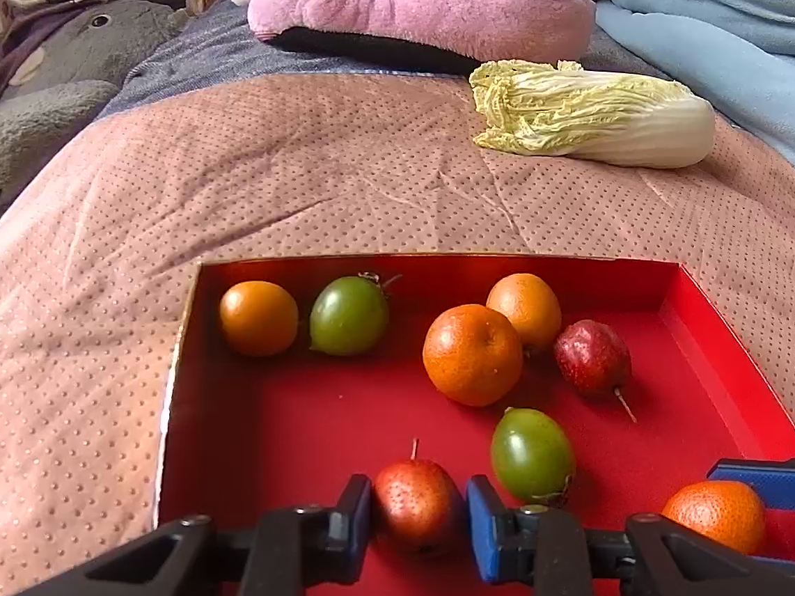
**Question:** Rebuilding this photo as paper cutout layers, should the speckled red fruit at pixel (416, 505) be placed behind the napa cabbage at pixel (596, 115)?
**Answer:** No.

**Question:** Stretching a string straight from the camera to each, which of the napa cabbage at pixel (596, 115) or the orange fruit at pixel (260, 317) needs less string?
**Answer:** The orange fruit.

**Question:** Which appears later when sweeping across the photo from right to left, the speckled red fruit at pixel (416, 505) or the napa cabbage at pixel (596, 115)?
**Answer:** The speckled red fruit.

**Question:** If the photo were rotated 90 degrees clockwise, would the napa cabbage at pixel (596, 115) appear below or above the orange fruit at pixel (260, 317)?
**Answer:** Below.

**Question:** If a bug swapped left and right in a detector, which object would it wrongly call the left one, the orange fruit at pixel (260, 317) or the speckled red fruit at pixel (416, 505)?
**Answer:** The speckled red fruit.

